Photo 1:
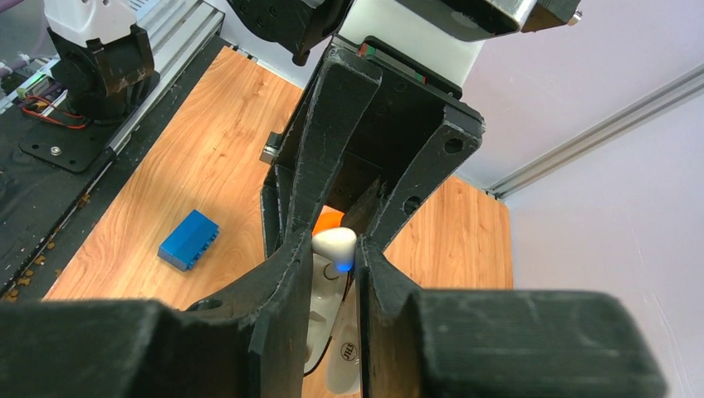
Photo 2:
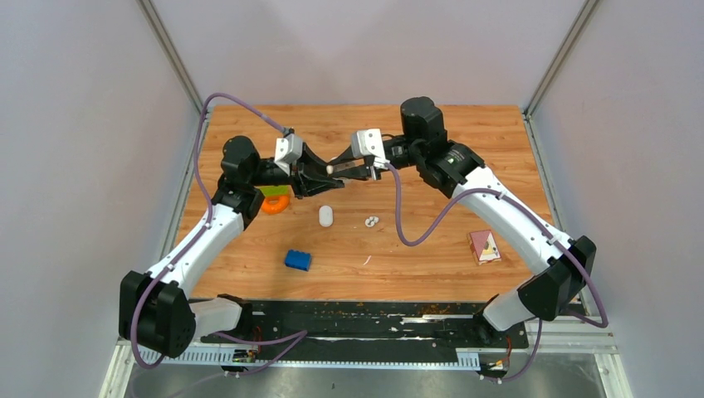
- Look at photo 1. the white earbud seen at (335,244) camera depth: 13.3 centimetres
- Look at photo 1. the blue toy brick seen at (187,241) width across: 4.5 centimetres
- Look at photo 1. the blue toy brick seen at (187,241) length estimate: 7.0 centimetres
